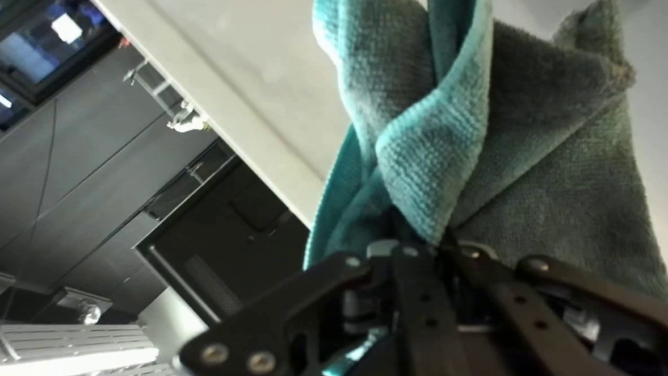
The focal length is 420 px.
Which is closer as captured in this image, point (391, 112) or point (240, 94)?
point (391, 112)

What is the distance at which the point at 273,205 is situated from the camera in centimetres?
109.9

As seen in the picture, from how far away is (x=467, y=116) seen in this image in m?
0.13

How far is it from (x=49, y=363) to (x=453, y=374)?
19.035ft

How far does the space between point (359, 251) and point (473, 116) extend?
0.207 ft

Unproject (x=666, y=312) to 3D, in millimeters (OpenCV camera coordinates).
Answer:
(81, 30, 99)

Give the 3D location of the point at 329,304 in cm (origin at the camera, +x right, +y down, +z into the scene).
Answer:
(-0.1, 3.0, 10.8)

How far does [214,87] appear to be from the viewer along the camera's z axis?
18.21 inches

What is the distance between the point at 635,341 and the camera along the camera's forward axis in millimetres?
99

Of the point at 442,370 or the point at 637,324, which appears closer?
the point at 442,370

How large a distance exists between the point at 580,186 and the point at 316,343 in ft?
0.39

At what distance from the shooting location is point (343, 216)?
0.15m

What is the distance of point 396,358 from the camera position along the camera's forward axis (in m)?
0.09

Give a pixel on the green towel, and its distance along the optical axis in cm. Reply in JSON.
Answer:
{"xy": [434, 136], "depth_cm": 13.1}

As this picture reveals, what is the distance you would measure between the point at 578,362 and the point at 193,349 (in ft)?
0.24

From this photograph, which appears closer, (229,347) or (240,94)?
(229,347)

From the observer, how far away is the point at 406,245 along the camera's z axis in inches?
5.34

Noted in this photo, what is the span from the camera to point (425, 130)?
0.13 metres
